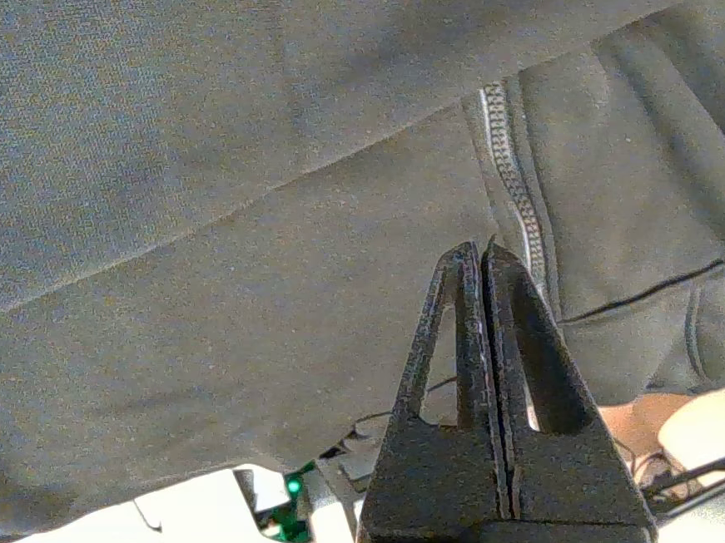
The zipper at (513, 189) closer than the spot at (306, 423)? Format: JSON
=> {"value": true}
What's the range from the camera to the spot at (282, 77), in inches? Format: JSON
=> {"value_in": 6.0}
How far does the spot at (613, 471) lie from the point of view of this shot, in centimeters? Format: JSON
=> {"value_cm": 7.4}
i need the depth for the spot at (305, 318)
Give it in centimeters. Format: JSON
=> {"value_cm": 20.0}
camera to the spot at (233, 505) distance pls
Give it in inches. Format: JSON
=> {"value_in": 26.3}
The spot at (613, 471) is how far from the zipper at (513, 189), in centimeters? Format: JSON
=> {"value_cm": 13.8}
